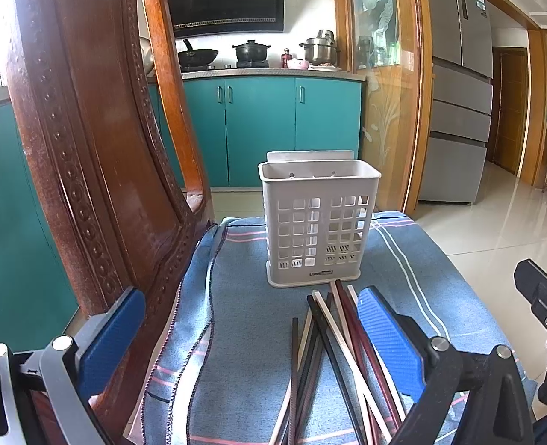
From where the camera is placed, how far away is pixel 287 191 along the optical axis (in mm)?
281

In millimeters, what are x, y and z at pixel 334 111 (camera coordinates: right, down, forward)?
(376, -658, 1454)

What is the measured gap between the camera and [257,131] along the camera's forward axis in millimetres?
1493

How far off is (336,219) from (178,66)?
29.8 cm

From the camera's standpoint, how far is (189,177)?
0.371m

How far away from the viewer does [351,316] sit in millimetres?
291

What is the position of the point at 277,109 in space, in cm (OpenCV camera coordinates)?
(3.0, -65.7, 143.4)

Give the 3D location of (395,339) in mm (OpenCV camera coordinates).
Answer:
(43, 40, 78)

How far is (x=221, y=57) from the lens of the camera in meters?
1.617

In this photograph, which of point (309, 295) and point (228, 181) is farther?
point (228, 181)

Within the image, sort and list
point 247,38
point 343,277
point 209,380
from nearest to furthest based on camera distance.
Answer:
point 209,380, point 343,277, point 247,38

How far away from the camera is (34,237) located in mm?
517

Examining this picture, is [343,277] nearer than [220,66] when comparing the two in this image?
Yes

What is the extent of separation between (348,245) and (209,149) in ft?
4.526

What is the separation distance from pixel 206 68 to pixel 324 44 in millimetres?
845

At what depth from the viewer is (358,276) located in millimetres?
356

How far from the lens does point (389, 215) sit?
0.490 meters

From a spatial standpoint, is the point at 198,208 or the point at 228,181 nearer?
the point at 198,208

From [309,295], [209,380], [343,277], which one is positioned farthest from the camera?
[343,277]

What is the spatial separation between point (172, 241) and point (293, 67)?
5.019ft

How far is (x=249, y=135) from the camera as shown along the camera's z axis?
1.505 metres

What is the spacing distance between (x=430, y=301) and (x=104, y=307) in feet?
1.202

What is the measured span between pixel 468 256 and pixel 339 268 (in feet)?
3.994
